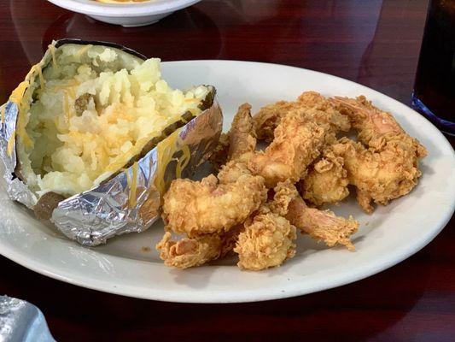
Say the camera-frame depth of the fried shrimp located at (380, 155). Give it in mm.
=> 550mm
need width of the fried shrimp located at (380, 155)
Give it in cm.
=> 4.6cm
